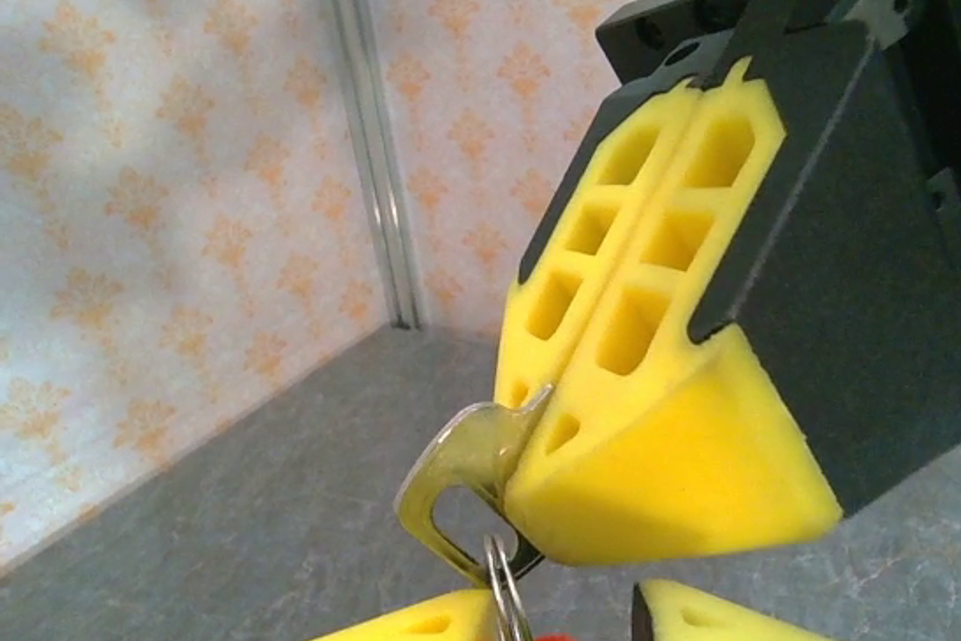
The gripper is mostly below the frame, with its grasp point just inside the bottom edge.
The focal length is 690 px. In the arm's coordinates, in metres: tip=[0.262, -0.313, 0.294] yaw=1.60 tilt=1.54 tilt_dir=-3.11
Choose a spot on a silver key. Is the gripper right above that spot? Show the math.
Silver key: pixel (453, 471)
Going straight down, the gripper lands at: (563, 619)
Offset right in the image ≈ -0.012 m
Offset up in the image ≈ 0.002 m
Image right, in the arm's axes = (cos(yaw), sin(yaw)) = (cos(1.60), sin(1.60)) = (-0.029, 1.000)
Image up, in the arm's axes = (-sin(yaw), cos(yaw)) = (-1.000, -0.029)
Move = offset right * image right + offset up * image up = -0.012 * (-0.029, 1.000) + 0.002 * (-1.000, -0.029) = (-0.002, -0.012) m
Target = tip + move = (0.262, -0.313) + (-0.002, -0.012) = (0.260, -0.325) m
Distance to move = sqrt((-0.002)^2 + (-0.012)^2) = 0.012 m
Lined up (within 0.02 m)? 0.012 < 0.02, so yes
